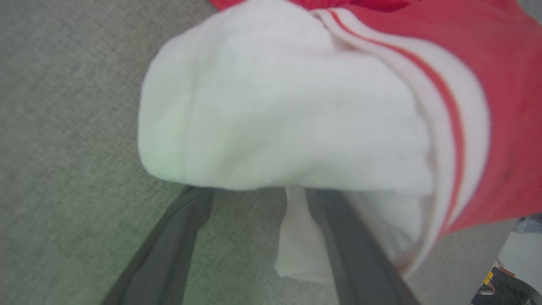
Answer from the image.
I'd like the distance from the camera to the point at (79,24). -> 7.4 centimetres.
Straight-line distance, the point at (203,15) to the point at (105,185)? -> 7.9 centimetres.
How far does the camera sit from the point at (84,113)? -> 7.7 centimetres.
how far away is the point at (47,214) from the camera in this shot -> 7.6 centimetres.
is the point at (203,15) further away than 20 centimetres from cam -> No.
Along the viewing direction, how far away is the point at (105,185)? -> 8.0 centimetres.
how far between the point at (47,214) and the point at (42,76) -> 5.3 centimetres.
